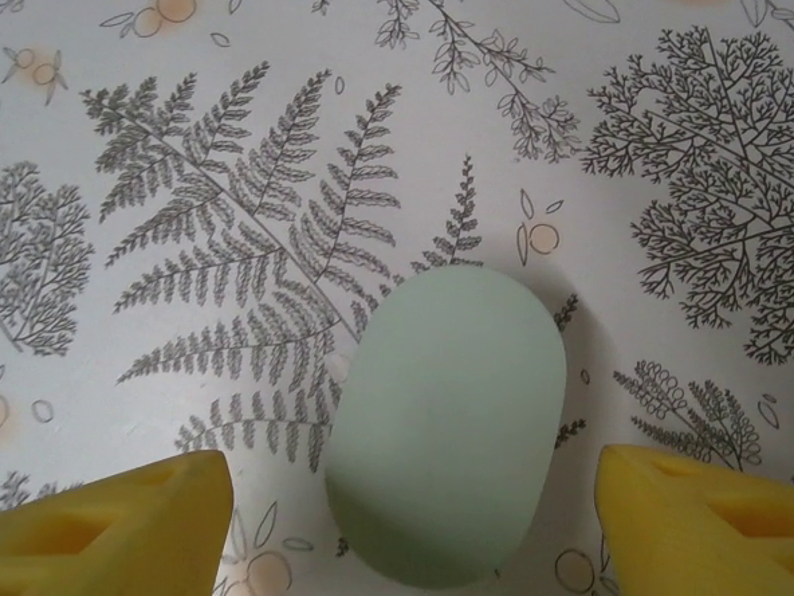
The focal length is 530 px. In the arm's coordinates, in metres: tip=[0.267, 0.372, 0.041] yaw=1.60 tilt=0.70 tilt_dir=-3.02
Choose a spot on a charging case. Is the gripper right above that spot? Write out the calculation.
Charging case: pixel (447, 422)
Spot straight below the gripper: (414, 472)
Gap right in the picture ≈ 0.006 m
Gap up in the picture ≈ 0.008 m
Picture right, in the arm's axes = (cos(yaw), sin(yaw)) = (cos(1.60), sin(1.60)) = (-0.029, 1.000)
Picture up, in the arm's axes = (-sin(yaw), cos(yaw)) = (-1.000, -0.029)
Move = gap right × picture right + gap up × picture up = 0.006 × (-0.029, 1.000) + 0.008 × (-1.000, -0.029) = (-0.008, 0.006) m
New position = tip + move = (0.267, 0.372) + (-0.008, 0.006) = (0.259, 0.378) m
Length of the move = √((-0.008)² + 0.006²) = 0.010 m
Lined up (within 0.02 m)? 0.010 < 0.02, so yes
